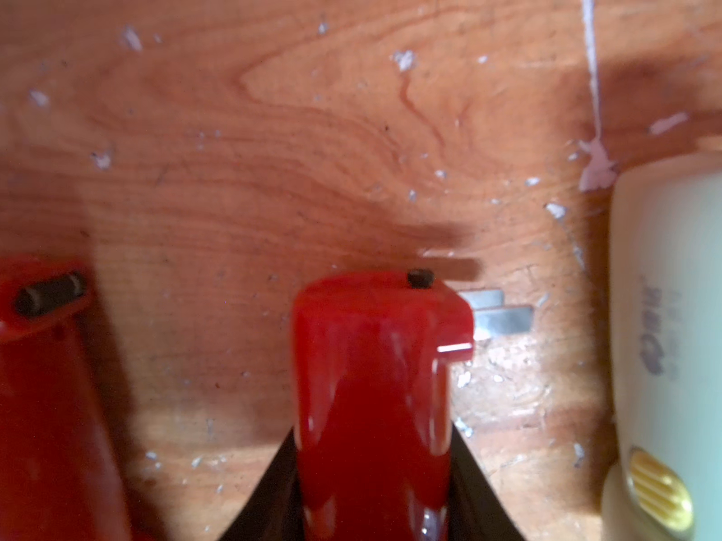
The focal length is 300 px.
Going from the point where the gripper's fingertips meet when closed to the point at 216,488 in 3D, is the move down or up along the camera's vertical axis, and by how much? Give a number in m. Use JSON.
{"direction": "down", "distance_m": 0.020}

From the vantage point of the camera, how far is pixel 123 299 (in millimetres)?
88

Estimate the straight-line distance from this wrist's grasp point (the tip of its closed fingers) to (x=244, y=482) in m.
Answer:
0.047

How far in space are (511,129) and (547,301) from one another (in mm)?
47

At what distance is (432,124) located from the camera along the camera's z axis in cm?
7.5

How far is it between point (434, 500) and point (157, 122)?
0.105 metres

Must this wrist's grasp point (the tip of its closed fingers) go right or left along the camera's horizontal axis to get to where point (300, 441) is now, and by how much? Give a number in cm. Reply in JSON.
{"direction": "left", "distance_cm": 1.7}

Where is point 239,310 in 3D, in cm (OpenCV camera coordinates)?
(-3.4, 1.0, 8.8)

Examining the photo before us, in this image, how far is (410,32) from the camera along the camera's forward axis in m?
0.070

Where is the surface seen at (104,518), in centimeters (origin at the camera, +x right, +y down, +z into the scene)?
(-6.7, 6.0, 8.4)

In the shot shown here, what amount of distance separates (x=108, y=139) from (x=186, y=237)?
0.028 m

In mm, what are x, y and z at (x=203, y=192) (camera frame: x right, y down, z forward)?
(-41, -19, 80)

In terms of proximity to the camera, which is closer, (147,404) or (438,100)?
(438,100)

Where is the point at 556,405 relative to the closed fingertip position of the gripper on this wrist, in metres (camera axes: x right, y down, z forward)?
(0.059, -0.007, 0.000)

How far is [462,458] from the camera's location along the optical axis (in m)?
0.076

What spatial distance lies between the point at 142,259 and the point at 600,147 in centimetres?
12.6

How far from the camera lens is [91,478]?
8.2cm

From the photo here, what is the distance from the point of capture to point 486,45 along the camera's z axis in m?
0.071

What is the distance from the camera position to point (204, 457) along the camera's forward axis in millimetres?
101

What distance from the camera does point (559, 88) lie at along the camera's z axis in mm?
73

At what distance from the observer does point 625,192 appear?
6.8 cm

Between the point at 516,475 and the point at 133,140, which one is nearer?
the point at 133,140

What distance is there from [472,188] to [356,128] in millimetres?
34

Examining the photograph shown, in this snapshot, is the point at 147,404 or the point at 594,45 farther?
the point at 147,404
